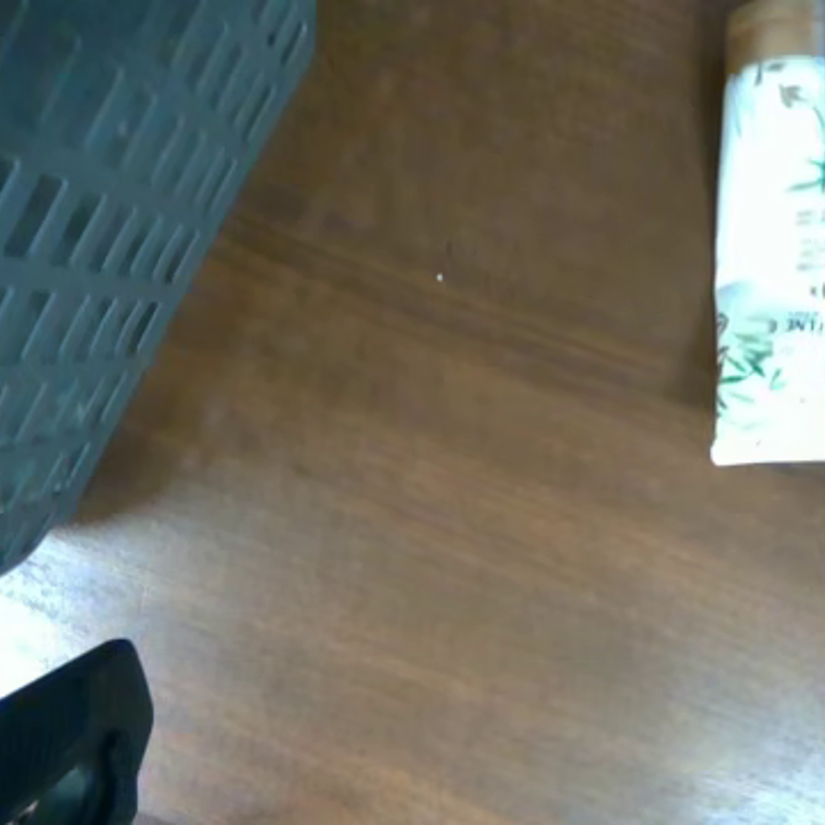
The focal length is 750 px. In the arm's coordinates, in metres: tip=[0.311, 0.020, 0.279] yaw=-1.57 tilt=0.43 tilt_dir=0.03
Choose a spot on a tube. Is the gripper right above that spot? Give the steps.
Tube: pixel (780, 230)
Going straight down, the gripper lands at: (526, 466)
Gap right in the image ≈ 0.113 m
Gap up in the image ≈ 0.112 m
Image right, in the arm's axes = (cos(yaw), sin(yaw)) = (cos(-1.57), sin(-1.57)) = (0.001, -1.000)
Image up, in the arm's axes = (-sin(yaw), cos(yaw)) = (1.000, 0.001)
Move = gap right × image right + gap up × image up = 0.113 × (0.001, -1.000) + 0.112 × (1.000, 0.001) = (0.112, -0.113) m
Goal = tip + move = (0.311, 0.020) + (0.112, -0.113) = (0.423, -0.093) m
Length of the move = √(0.112² + (-0.113)²) = 0.159 m
Lined up (within 0.02 m)? 0.159 ≥ 0.02, so no
